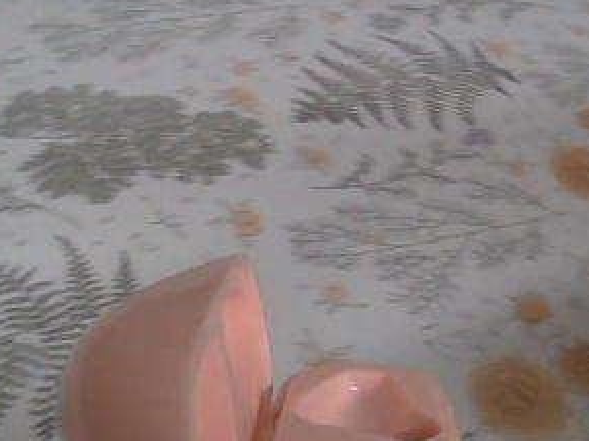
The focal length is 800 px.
Measured from the camera, the closer of the spot at pixel (x=124, y=261) and the spot at pixel (x=343, y=1) is the spot at pixel (x=124, y=261).
The spot at pixel (x=52, y=132) is at a depth of 400 millimetres.
Checking the spot at pixel (x=33, y=54) against the spot at pixel (x=210, y=300), the farther from the camera turns out to be the spot at pixel (x=33, y=54).
Looking at the spot at pixel (x=302, y=220) and the spot at pixel (x=468, y=398), the one further back is the spot at pixel (x=302, y=220).
The spot at pixel (x=468, y=398) and the spot at pixel (x=52, y=132) are 234 millimetres apart.
Measured in 3D, the distance from the spot at pixel (x=124, y=261) to the spot at pixel (x=33, y=54) is 159 millimetres.
The spot at pixel (x=210, y=300) and the spot at pixel (x=302, y=220) are 302 millimetres apart.
